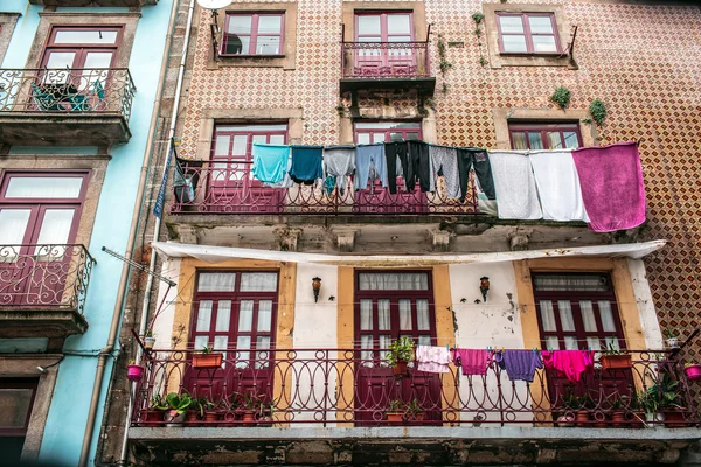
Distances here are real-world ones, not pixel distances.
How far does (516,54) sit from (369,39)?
9.31 feet

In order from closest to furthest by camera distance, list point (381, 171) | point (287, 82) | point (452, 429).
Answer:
point (452, 429) < point (381, 171) < point (287, 82)

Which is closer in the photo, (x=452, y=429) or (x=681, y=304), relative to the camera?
(x=452, y=429)

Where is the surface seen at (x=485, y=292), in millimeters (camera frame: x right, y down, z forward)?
(2091, 914, 10914)

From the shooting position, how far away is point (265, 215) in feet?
36.4

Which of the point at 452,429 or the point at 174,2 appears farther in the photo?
the point at 174,2

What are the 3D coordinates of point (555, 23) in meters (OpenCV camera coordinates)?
(4.05, -4.14, 13.92)

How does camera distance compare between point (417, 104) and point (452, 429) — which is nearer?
point (452, 429)

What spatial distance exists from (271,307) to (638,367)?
556 cm

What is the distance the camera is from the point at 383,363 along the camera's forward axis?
34.3ft

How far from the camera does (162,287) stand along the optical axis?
11047 mm

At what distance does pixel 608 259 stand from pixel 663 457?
10.2ft

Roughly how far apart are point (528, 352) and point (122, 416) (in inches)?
229

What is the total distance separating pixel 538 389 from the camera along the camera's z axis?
1023 centimetres

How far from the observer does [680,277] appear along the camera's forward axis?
11.2 metres

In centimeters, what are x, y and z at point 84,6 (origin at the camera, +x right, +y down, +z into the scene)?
(-525, -449, 1391)

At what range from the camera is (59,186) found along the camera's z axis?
11.9 m

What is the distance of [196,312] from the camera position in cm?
1090

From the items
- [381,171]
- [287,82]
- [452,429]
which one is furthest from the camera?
[287,82]

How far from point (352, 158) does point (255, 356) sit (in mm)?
3407

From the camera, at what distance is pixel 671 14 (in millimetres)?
14094

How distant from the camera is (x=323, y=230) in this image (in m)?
11.2

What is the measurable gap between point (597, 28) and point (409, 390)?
828 cm
